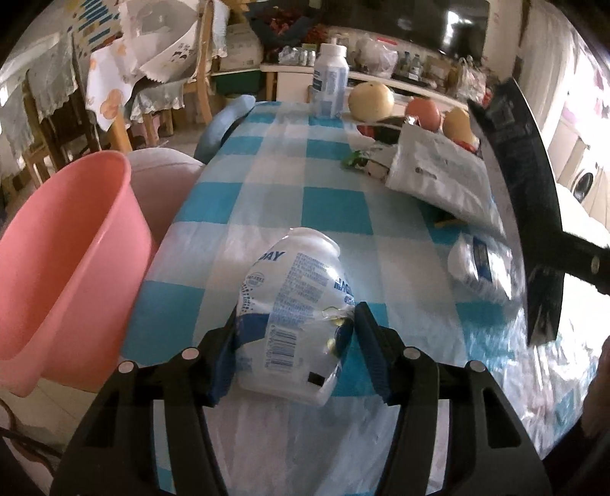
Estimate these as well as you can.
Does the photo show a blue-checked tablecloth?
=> yes
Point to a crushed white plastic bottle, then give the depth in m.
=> (x=293, y=316), 0.095 meters
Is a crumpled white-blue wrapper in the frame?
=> yes
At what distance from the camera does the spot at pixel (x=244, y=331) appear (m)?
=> about 0.091 meters
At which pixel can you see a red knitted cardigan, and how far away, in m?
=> I don't see any red knitted cardigan in this image.
